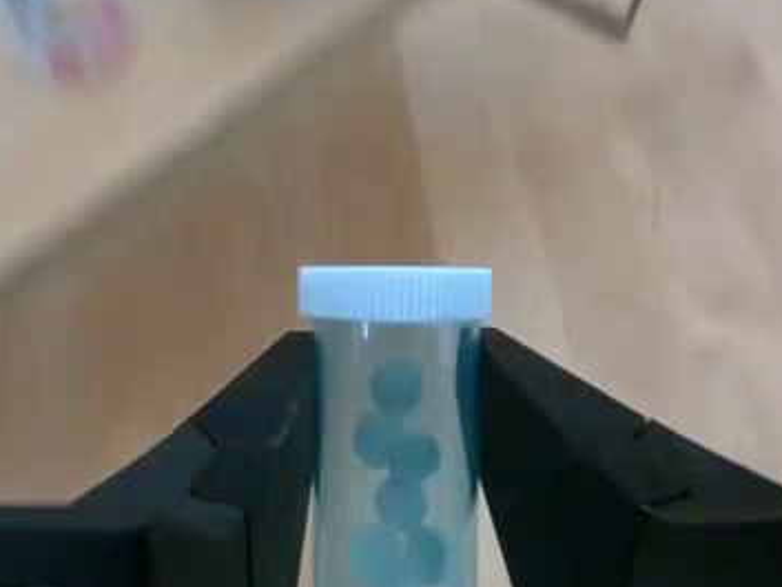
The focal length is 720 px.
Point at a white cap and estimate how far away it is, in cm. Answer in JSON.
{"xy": [415, 295], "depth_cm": 9.2}
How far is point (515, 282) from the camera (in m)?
0.302
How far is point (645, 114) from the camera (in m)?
0.354
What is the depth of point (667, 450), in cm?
6.6
